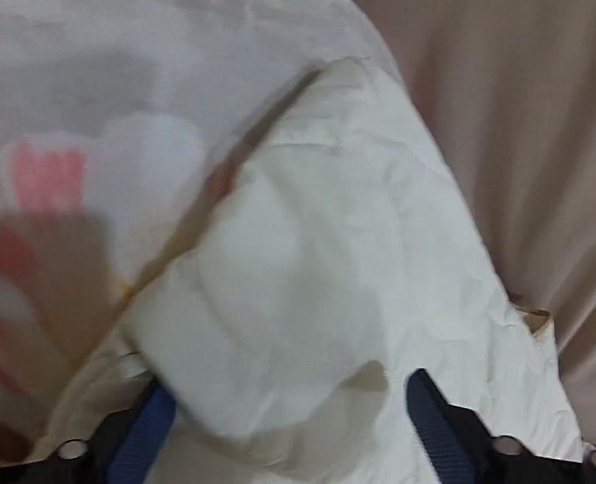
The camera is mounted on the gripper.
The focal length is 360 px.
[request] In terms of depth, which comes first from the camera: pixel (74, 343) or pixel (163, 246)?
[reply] Pixel (74, 343)
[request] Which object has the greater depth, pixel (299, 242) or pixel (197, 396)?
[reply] Pixel (299, 242)
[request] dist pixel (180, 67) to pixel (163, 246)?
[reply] 9.4 centimeters
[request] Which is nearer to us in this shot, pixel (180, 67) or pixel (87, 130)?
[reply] Pixel (87, 130)
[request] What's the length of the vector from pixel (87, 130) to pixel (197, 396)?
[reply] 11.6 centimeters
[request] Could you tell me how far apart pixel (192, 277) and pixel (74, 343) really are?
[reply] 5.1 centimeters
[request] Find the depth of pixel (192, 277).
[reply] 11.2 centimeters
